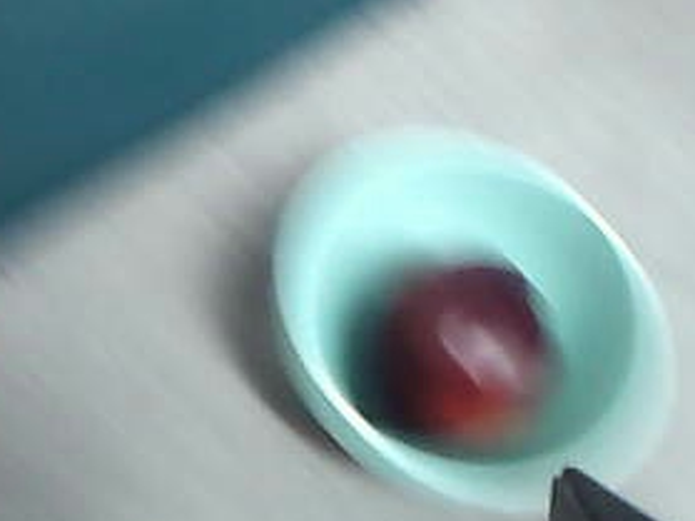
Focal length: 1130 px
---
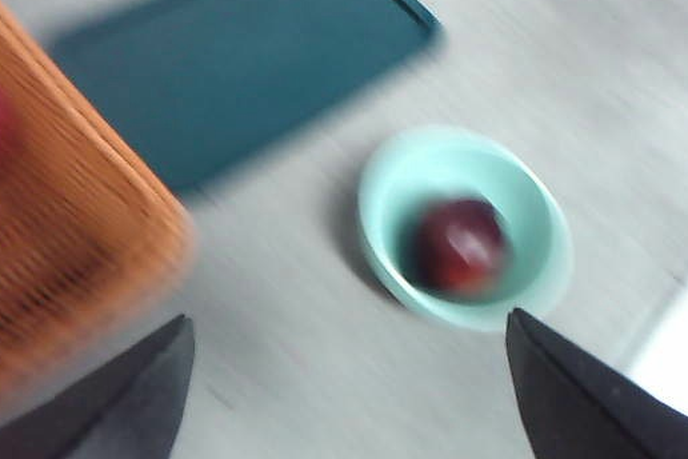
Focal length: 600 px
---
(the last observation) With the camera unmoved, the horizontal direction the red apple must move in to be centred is left.
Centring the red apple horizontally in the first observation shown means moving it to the left.
